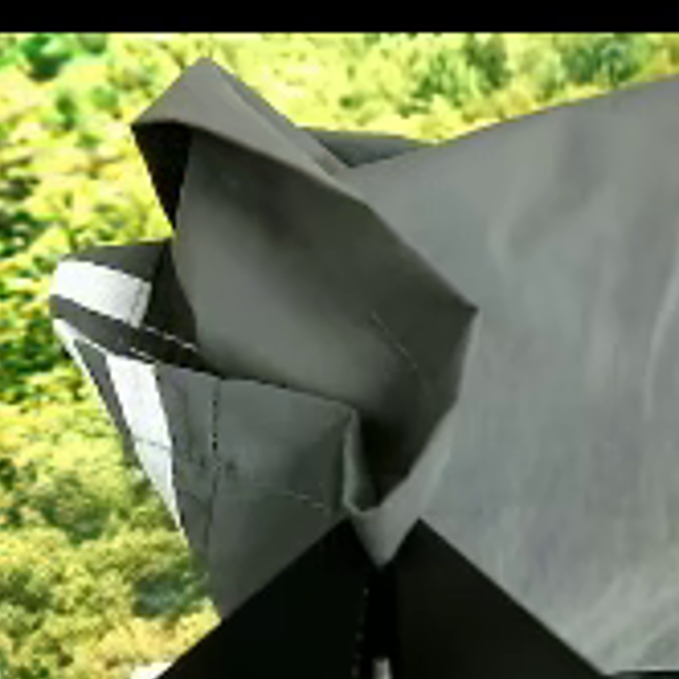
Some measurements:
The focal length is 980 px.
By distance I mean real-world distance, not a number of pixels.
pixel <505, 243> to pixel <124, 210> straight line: 9.4 cm.
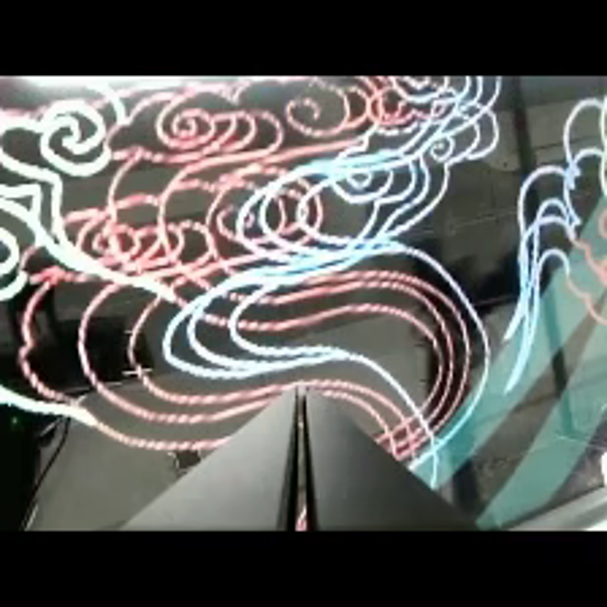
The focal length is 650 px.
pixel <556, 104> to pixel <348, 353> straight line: 22.4 cm.
